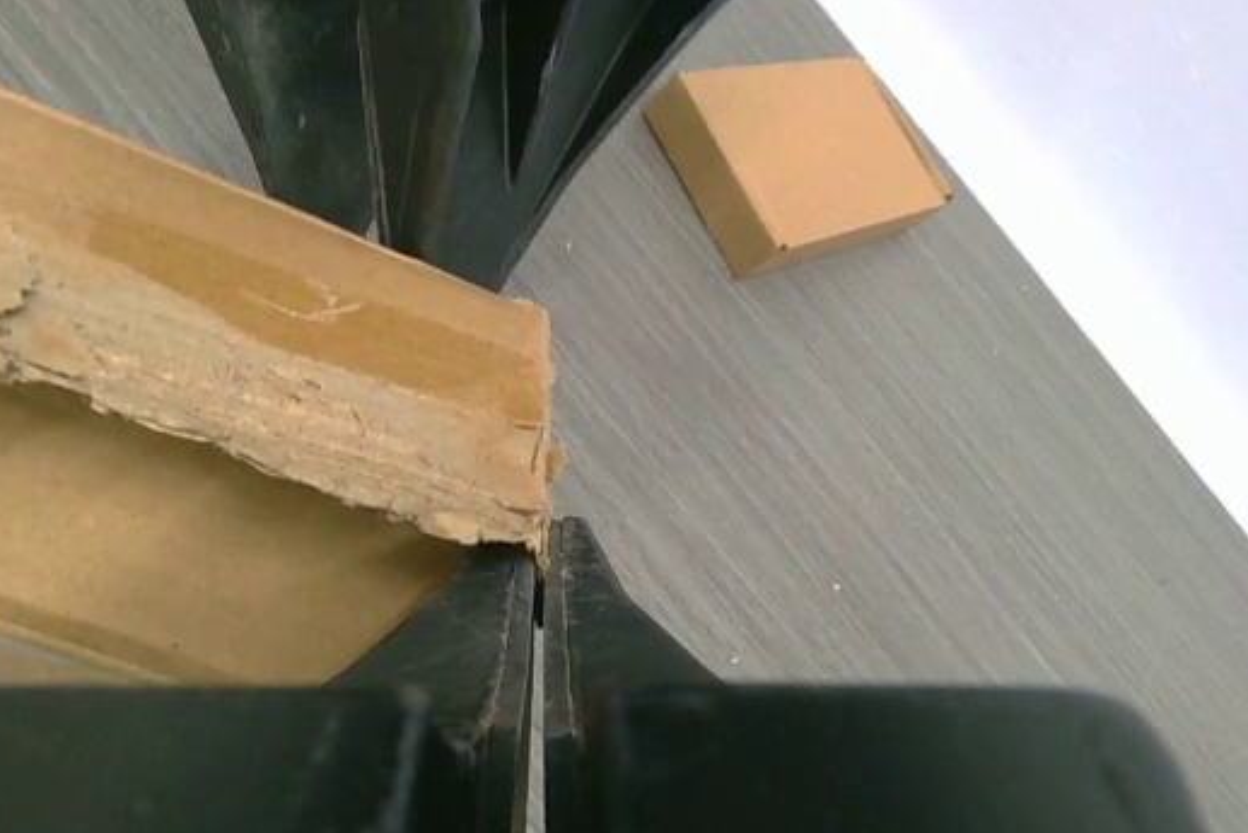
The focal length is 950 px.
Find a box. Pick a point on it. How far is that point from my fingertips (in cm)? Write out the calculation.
Where the fingertips would meet: at (538, 531), depth: about 14.9 cm
Box: at (797, 158), depth: about 38.6 cm
Ahead = object depth - fingertip depth = 38.6 - 14.9 = 23.7 cm
Right of the fingertips: about 10.2 cm
Down from the fingertips: about -12.4 cm
Straight-line distance = sqrt(ahead^2 + right^2 + down^2) = sqrt(23.7^2 + 10.2^2 + (-12.4)^2) = 28.6 cm
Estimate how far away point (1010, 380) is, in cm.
44.4
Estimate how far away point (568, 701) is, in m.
0.077
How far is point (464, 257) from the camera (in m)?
0.162
